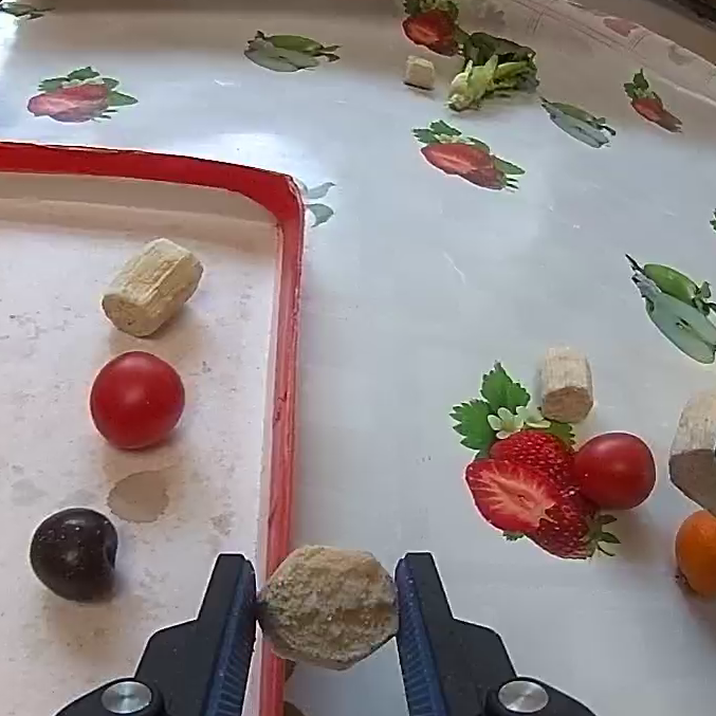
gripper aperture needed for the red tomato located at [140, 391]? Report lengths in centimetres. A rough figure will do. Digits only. 3
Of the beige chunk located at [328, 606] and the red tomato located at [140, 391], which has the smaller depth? beige chunk
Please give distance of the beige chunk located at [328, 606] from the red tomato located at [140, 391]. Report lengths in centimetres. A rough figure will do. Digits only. 12
